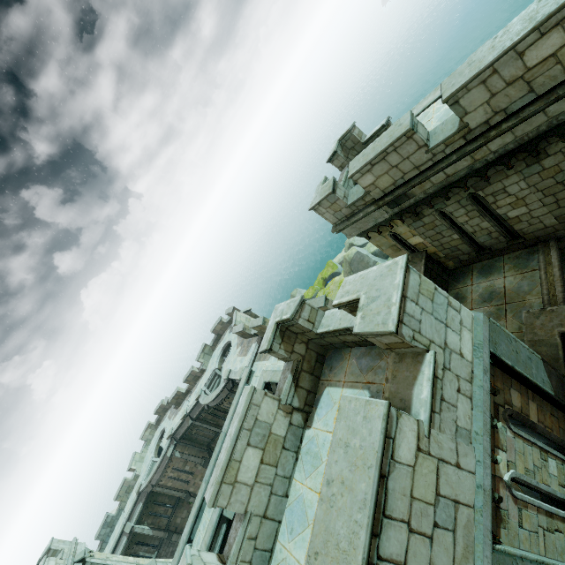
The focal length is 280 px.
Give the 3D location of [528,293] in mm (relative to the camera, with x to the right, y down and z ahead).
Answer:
(7336, 329, 8430)

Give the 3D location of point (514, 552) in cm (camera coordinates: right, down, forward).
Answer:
(303, 353, 369)

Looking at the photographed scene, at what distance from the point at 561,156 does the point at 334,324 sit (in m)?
6.69

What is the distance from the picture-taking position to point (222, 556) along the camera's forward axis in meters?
5.43

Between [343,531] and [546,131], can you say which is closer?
[343,531]

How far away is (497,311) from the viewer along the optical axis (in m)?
8.92

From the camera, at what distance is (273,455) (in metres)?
5.93

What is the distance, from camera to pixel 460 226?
9.60m

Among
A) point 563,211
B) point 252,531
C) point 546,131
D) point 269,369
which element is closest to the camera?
point 252,531

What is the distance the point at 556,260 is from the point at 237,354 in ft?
77.1

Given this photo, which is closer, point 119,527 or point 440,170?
point 440,170

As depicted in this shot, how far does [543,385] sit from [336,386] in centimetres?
385

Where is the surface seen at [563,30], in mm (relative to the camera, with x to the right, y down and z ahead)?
(4798, -4301, 4820)

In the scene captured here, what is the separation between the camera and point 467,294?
33.0 feet

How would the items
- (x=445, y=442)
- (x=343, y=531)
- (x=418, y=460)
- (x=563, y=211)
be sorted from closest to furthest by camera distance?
(x=343, y=531)
(x=418, y=460)
(x=445, y=442)
(x=563, y=211)

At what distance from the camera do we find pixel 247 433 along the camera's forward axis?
579cm

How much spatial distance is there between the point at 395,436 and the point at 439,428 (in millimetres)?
866

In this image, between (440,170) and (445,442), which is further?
(440,170)

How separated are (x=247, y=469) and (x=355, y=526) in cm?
338

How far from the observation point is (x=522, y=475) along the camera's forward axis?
181 inches

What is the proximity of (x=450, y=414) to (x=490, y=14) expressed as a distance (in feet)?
348

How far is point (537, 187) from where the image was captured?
24.3 feet

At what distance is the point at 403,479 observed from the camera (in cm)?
315
